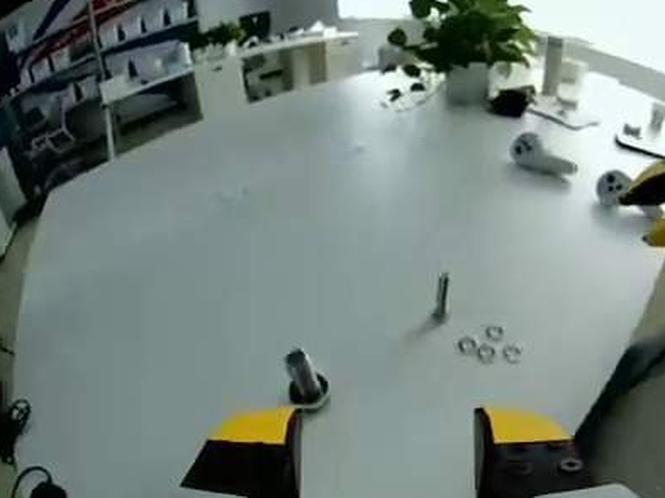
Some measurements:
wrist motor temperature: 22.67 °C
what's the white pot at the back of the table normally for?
Holding a growing plant
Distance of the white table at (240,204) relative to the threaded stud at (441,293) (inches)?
Around 15.0 inches.
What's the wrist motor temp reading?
The wrist motor temperature reads 22.67 °C.
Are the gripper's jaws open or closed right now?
The gripper's jaws are open.
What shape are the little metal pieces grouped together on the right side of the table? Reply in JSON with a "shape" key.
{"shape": "ring"}
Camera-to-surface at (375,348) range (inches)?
Around 13.1 inches.
